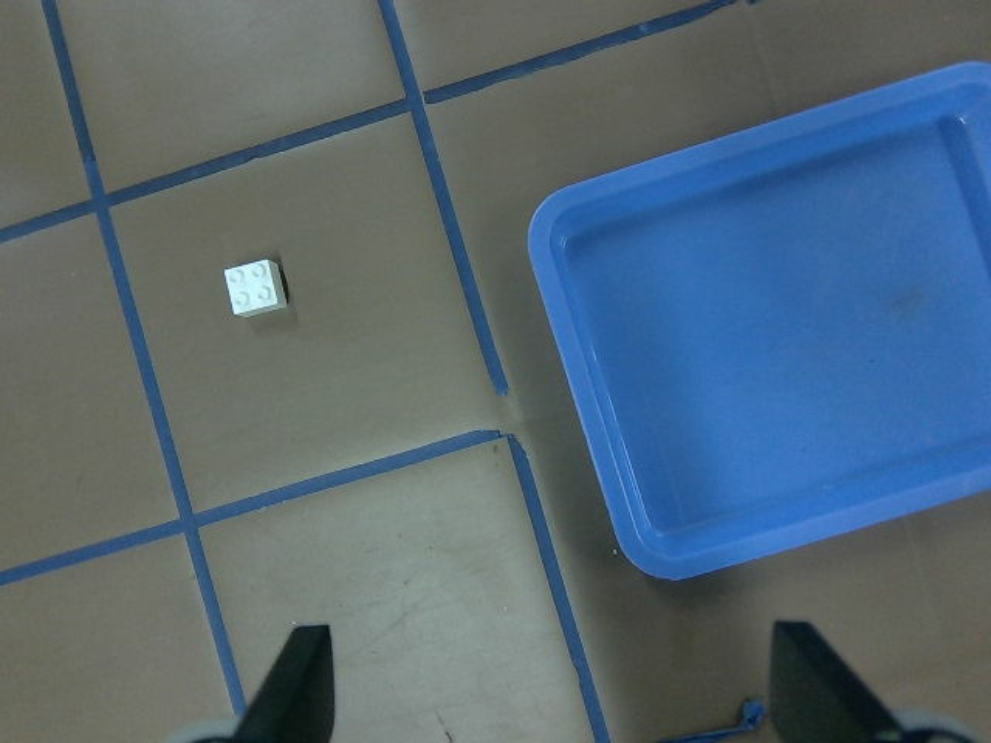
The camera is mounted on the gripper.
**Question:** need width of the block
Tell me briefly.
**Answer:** From the image, the width of the block is estimated at 0.036 meters.

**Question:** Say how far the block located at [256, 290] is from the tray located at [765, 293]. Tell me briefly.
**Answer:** The distance from the block located at [256, 290] to the tray located at [765, 293] is 0.350 meters.

